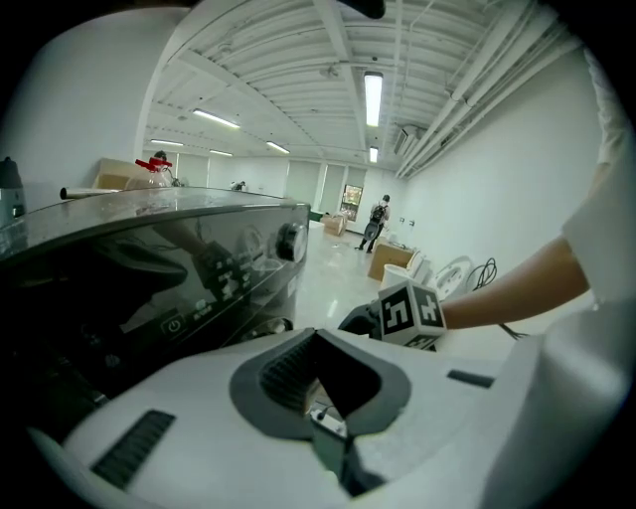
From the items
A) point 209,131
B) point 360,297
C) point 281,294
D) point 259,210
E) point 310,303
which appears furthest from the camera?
point 209,131

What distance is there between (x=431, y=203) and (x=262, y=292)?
3.276 m

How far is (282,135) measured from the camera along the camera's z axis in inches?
142.72

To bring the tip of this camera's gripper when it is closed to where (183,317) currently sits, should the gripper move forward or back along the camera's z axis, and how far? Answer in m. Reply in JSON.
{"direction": "back", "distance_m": 0.023}

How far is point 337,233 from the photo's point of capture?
494.6cm

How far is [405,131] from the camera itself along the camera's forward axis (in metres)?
1.981

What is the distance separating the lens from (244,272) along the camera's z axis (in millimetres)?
153

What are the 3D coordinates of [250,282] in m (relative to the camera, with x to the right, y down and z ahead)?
(-0.077, 0.033, 0.166)

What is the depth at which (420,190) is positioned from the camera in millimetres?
3055

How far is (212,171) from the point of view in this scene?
4.642 meters

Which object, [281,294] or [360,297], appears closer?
[281,294]

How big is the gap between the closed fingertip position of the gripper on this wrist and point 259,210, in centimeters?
13.3

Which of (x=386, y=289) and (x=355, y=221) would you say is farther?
(x=355, y=221)

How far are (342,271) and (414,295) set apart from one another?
2497mm

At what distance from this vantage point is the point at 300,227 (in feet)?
0.795

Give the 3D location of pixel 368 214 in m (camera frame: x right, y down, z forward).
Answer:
(1.788, -1.409, 4.895)

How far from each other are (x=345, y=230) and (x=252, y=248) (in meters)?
5.512

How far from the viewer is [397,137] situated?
2526mm

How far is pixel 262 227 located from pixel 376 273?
8.683ft

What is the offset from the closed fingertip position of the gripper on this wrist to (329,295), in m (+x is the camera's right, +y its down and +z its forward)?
(0.164, 0.479, 1.798)

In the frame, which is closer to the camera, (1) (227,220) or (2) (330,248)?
(1) (227,220)

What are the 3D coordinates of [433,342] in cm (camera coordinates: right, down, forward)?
(15.4, 11.5, 15.0)

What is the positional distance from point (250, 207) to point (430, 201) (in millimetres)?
3361

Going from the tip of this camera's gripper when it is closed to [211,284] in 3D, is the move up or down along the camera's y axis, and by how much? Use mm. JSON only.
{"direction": "up", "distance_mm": 28}

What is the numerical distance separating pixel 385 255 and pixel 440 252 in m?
0.871

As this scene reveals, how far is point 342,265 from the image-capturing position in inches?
111.68

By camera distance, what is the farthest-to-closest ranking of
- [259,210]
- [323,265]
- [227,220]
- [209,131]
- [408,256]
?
[209,131], [323,265], [408,256], [259,210], [227,220]
